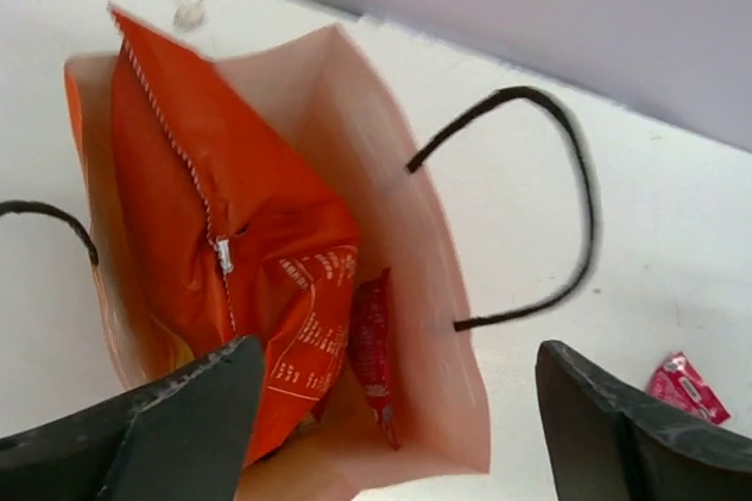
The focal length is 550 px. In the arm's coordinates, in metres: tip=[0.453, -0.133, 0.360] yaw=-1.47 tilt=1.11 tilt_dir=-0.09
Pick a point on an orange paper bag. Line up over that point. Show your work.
Orange paper bag: at (313, 88)
Spot straight below the gripper: (320, 369)
Error right in the image: about -0.011 m
Error up in the image: about 0.132 m
Image right, in the arm's axes = (cos(yaw), sin(yaw)) = (cos(-1.47), sin(-1.47)) = (0.101, -0.995)
Image up, in the arm's axes = (-sin(yaw), cos(yaw)) = (0.995, 0.101)
Move = error right * image right + error up * image up = -0.011 * (0.101, -0.995) + 0.132 * (0.995, 0.101) = (0.130, 0.024) m
Target = tip + move = (0.453, -0.133) + (0.130, 0.024) = (0.583, -0.109) m
Distance to move = sqrt(0.130^2 + 0.024^2) = 0.132 m
Lined up before moving (within 0.02 m)? 0.132 >= 0.02, so no
